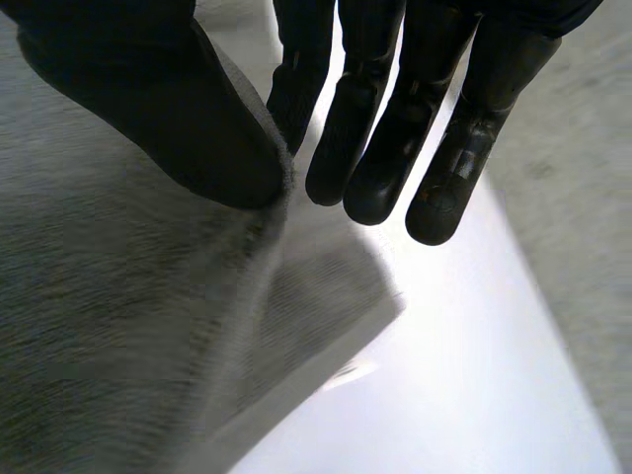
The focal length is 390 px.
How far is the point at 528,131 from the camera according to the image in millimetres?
559

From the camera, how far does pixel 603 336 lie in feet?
1.753

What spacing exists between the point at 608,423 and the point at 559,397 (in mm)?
124

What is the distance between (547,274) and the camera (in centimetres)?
56.9

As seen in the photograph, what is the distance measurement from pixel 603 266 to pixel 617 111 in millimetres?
203

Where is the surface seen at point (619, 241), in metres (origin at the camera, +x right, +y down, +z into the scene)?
(0.405, 0.010, 0.507)

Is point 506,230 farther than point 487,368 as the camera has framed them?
Yes

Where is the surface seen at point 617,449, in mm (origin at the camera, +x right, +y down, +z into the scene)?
(429, 304, 544)

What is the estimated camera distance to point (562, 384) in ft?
1.697

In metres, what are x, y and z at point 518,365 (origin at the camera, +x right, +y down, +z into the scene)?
(0.249, 0.160, 0.466)

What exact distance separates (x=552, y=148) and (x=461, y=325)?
30.5cm

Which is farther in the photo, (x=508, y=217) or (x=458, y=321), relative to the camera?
(x=508, y=217)

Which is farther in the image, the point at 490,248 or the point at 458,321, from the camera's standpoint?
the point at 490,248

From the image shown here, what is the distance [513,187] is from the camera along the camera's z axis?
1.908ft

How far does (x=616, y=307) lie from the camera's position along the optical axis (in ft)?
1.704

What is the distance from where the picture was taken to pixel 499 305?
483 mm

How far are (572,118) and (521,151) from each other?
7.3 centimetres

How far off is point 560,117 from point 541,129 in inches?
1.06

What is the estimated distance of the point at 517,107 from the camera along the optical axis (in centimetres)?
56.4

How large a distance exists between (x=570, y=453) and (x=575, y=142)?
0.396 meters

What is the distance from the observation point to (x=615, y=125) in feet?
1.617
